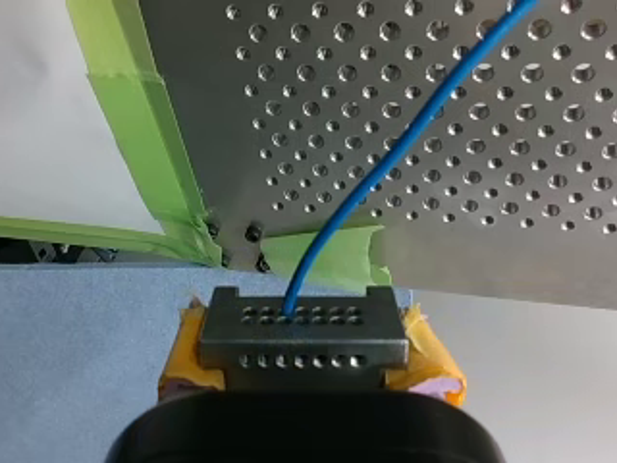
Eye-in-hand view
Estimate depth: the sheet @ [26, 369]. The camera is 0.494 meters from the sheet @ [26, 369].
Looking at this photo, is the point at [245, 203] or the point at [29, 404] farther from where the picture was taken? The point at [29, 404] is further away.
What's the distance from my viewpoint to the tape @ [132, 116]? Its depth is about 0.331 meters.
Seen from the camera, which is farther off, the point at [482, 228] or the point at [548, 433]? It's the point at [548, 433].
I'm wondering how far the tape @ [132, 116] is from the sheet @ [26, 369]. Estimated: 0.285 meters.
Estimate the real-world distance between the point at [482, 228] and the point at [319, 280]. approx 0.114 meters
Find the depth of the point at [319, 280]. It's about 0.390 meters away.
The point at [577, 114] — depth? That's 0.270 meters.
